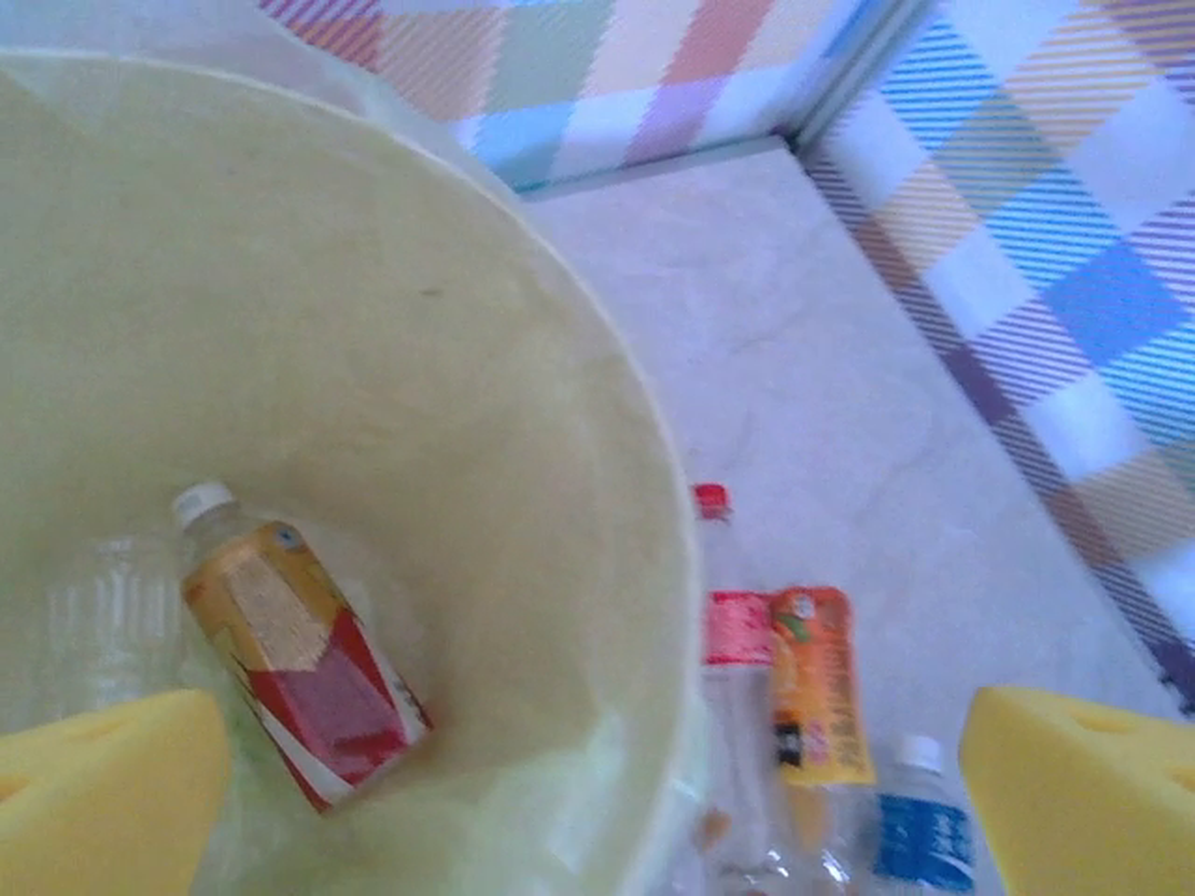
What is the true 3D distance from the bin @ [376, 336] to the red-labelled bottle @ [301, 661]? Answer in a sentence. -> The vector from the bin to the red-labelled bottle has a length of 17.6 cm.
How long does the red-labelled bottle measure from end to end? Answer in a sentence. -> Taking its longest dimension, the red-labelled bottle measures about 17.8 cm.
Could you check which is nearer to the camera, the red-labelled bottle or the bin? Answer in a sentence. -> Of the red-labelled bottle and the bin, nearest the camera position is the bin.
